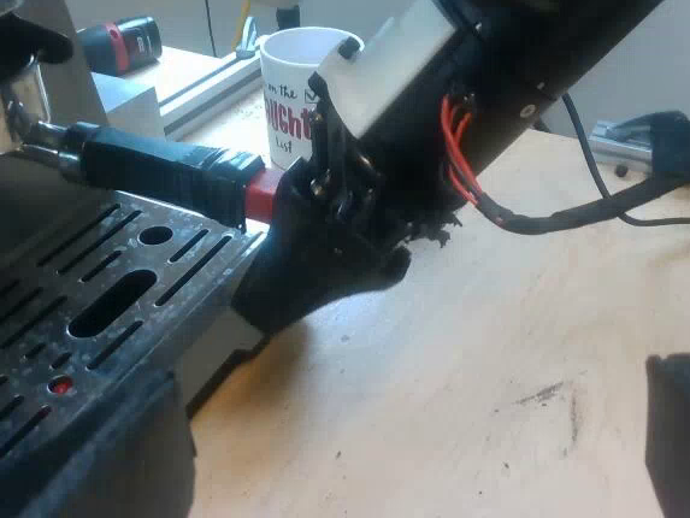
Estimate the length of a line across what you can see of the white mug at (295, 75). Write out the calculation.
Physical size ≈ 10.3 cm
Edge pixels: (268, 142), (316, 26)
Apparent size = √((316 − 268)² + (142 − 26)²) = 126 px
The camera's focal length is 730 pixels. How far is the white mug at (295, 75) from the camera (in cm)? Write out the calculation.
Depth = focal length × physical size / apparent size = 730 × 10.3 / 126 = 59.7 cm
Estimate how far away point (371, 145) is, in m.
0.301
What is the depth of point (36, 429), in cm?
31.3
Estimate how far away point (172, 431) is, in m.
0.112
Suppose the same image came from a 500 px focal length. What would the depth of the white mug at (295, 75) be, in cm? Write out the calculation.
Depth = focal length × physical size / apparent size = 500 × 10.3 / 126 = 40.9 cm
